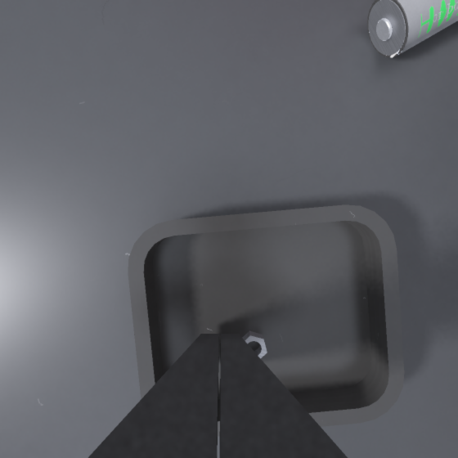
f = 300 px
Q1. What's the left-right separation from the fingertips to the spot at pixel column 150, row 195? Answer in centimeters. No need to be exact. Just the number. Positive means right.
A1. -3

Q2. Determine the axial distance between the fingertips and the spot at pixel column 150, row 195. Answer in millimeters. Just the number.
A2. 9

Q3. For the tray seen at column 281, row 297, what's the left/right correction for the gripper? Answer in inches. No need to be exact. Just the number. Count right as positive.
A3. 1

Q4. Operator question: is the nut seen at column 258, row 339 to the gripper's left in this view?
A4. no

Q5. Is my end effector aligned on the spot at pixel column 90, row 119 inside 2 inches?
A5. no

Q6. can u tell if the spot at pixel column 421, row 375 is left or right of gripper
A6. right

